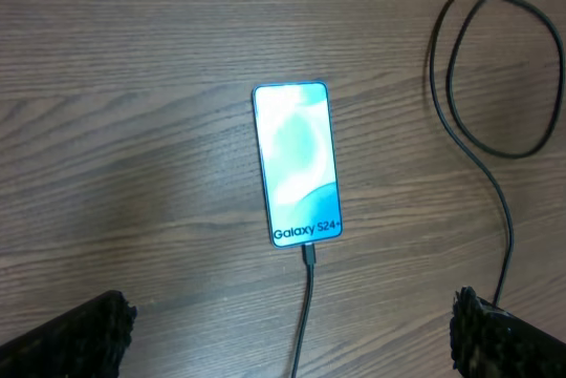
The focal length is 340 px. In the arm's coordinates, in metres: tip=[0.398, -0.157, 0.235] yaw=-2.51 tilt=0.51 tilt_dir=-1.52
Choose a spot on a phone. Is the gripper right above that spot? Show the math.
Phone: at (292, 114)
Where the gripper would land: (220, 216)
Gap right in the image ~ 0.068 m
Gap up in the image ~ 0.099 m
Image right, in the arm's axes = (cos(yaw), sin(yaw)) = (cos(-2.51), sin(-2.51)) = (-0.807, -0.590)
Image up, in the arm's axes = (-sin(yaw), cos(yaw)) = (0.590, -0.807)
Move = gap right * image right + gap up * image up = 0.068 * (-0.807, -0.590) + 0.099 * (0.590, -0.807) = (0.004, -0.120) m
Goal = tip + move = (0.398, -0.157) + (0.004, -0.120) = (0.402, -0.277) m
Length of the move = sqrt(0.004**2 + (-0.120)**2) = 0.120 m
Lined up (within 0.02 m)? 0.120 >= 0.02, so no
